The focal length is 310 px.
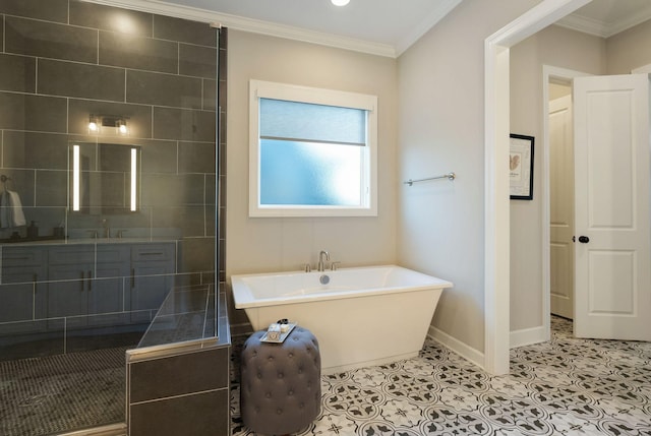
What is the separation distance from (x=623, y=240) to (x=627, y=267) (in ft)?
0.77

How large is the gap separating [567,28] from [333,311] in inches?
124

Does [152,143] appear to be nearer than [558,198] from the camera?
Yes

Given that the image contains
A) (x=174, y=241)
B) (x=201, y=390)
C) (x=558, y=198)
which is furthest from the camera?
(x=558, y=198)

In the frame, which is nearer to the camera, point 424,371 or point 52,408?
point 52,408

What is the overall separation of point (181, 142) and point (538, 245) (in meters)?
3.04

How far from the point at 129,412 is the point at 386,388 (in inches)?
53.8

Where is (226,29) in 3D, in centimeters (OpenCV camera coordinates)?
(-86, -163, 266)

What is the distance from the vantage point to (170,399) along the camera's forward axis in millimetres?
1366

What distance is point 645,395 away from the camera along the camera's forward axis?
1.80 m

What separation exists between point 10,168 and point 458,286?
335 cm

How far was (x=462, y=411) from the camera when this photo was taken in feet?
5.52

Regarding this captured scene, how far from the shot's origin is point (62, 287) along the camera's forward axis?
7.36 feet

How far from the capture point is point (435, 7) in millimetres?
2510

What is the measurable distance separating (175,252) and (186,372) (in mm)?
1311

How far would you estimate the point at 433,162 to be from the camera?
2658mm

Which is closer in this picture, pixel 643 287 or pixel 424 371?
pixel 424 371

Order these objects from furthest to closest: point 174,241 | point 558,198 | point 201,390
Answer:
point 558,198, point 174,241, point 201,390

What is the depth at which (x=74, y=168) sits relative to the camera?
7.37 feet

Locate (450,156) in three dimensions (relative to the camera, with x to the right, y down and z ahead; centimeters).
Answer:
(100, -50, 247)

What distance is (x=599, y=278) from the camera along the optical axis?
8.68 ft

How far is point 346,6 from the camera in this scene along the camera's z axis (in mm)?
2494

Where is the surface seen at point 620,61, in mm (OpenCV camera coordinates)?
(2671, -1416, 2777)
